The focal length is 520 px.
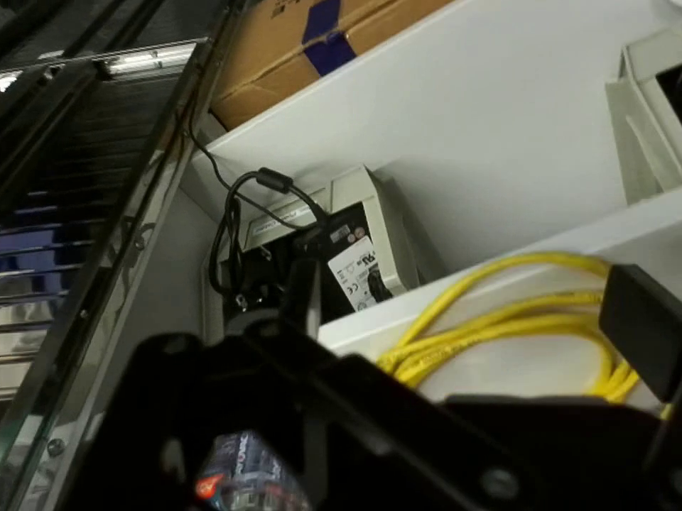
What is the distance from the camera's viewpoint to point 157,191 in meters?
0.517

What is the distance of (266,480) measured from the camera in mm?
313

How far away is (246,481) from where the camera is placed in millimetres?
316

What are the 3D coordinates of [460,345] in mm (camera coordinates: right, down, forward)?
(63, 47, 271)

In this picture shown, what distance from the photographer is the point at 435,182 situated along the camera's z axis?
61.8 cm

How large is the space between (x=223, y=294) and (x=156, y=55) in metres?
0.429

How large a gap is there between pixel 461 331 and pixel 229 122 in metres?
0.546

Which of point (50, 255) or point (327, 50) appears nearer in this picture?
point (50, 255)

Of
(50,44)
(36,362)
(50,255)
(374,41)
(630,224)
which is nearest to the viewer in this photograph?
(630,224)

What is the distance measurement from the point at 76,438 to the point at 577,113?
549 millimetres

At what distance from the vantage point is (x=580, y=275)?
0.816ft

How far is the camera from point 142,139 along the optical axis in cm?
59.0

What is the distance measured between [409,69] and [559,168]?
0.212 meters

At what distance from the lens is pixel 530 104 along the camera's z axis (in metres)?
0.554

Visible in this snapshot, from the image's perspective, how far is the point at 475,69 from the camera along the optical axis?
1.761 ft

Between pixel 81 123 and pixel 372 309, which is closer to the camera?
pixel 372 309

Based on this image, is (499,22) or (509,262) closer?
(509,262)

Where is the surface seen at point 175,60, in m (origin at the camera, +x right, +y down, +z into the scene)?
(-0.239, -0.283, 0.764)

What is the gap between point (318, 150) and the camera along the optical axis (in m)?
0.598

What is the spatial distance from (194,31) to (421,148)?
452mm

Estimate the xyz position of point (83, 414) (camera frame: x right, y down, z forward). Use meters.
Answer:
(-0.169, 0.105, 0.348)

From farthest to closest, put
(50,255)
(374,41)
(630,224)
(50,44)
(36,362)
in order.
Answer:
(50,44) → (374,41) → (50,255) → (36,362) → (630,224)

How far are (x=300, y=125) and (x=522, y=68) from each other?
0.242 m
